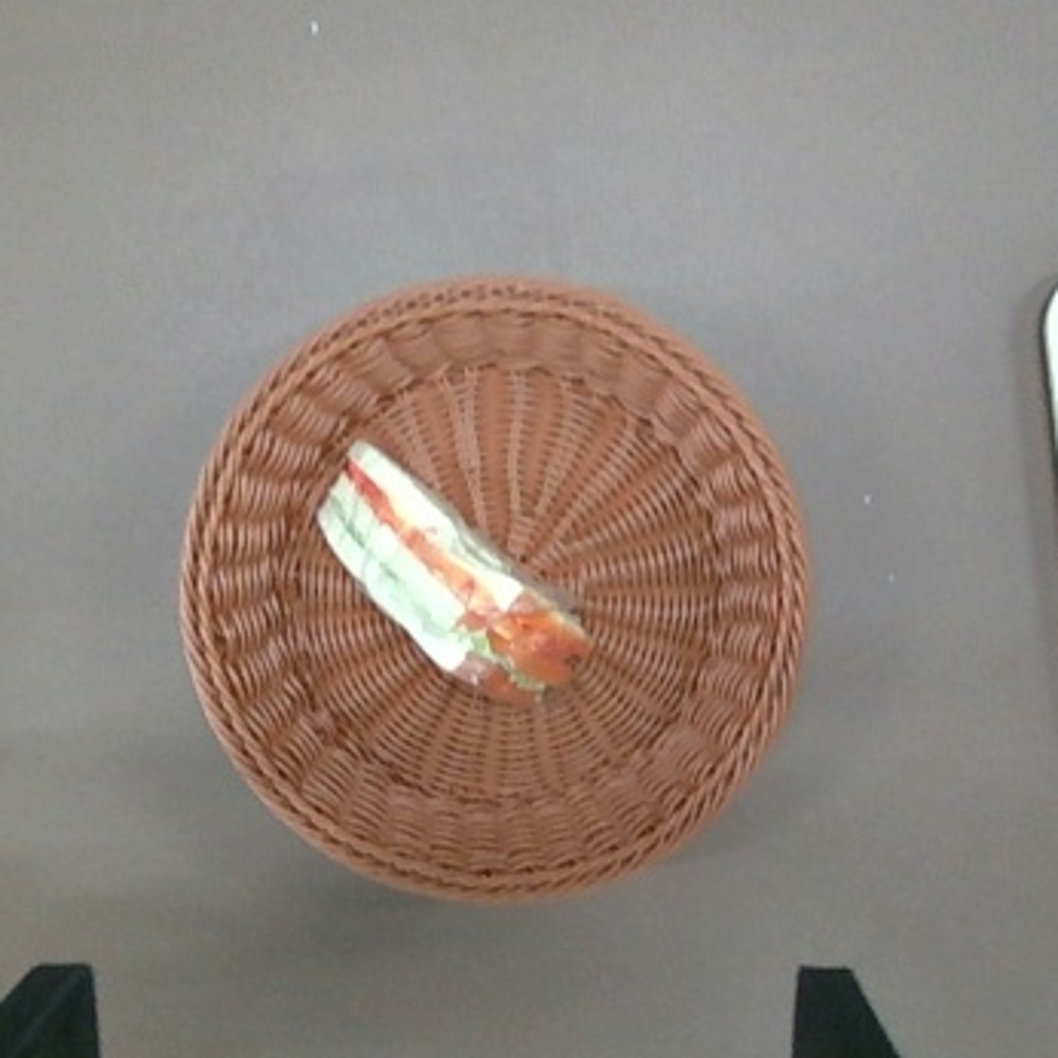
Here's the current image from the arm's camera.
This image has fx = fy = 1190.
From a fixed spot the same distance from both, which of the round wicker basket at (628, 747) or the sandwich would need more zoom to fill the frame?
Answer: the sandwich
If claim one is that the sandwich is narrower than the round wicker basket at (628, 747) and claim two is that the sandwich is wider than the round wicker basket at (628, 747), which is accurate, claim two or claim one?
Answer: claim one
